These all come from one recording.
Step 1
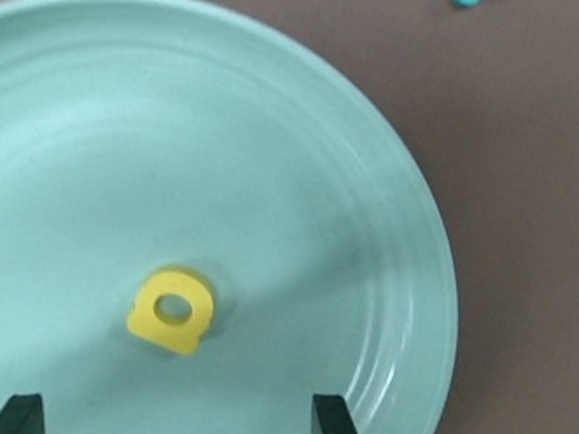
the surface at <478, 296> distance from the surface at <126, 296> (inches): 4.5
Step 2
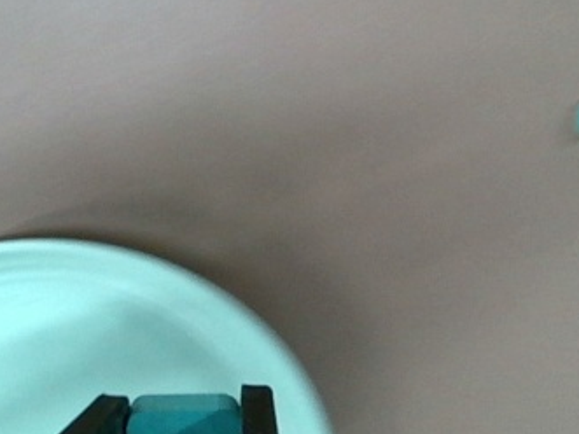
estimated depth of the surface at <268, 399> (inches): 6.1
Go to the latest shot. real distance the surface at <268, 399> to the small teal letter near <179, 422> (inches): 0.8
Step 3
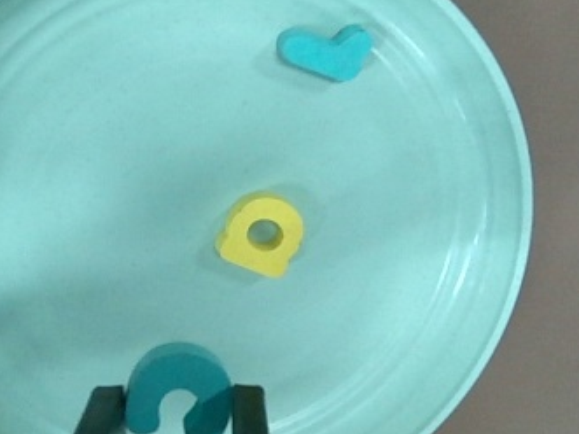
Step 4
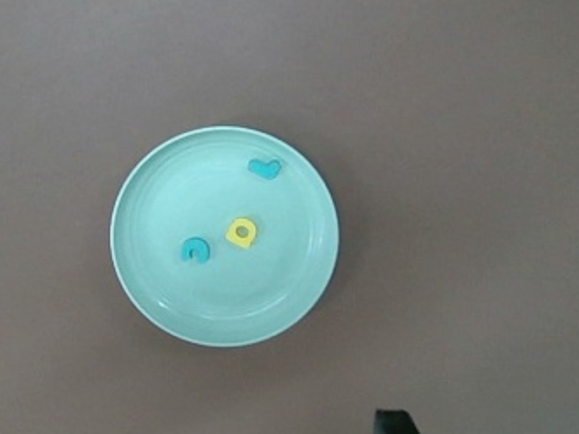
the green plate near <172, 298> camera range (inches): 24.2
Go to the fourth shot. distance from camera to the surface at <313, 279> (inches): 24.1
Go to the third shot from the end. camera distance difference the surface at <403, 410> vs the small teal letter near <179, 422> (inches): 4.8
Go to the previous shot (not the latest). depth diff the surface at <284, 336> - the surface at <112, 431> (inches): 3.7
